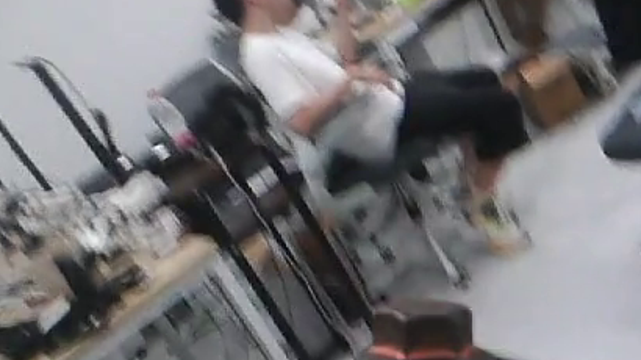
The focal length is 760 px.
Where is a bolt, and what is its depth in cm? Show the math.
Position in the image: (419, 354)
Edges: (372, 333), (471, 333)
Span in pixels = 471 − 372 = 99 px
True span ≈ 1.5 cm
Depth = focal length × true span / span in pixels = 760 × 1.5 / 99 = 11.5 cm
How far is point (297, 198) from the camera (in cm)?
242.1
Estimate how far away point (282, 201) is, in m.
2.408
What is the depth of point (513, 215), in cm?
307.5
